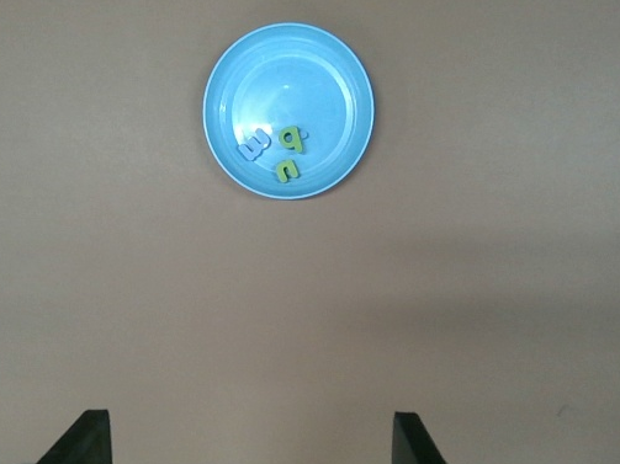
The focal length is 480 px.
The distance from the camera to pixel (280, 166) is 58.2 cm.
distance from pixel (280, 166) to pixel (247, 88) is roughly 10.2 cm
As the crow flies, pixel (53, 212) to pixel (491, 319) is 57.8 cm.
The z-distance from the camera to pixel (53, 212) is 59.9 cm.
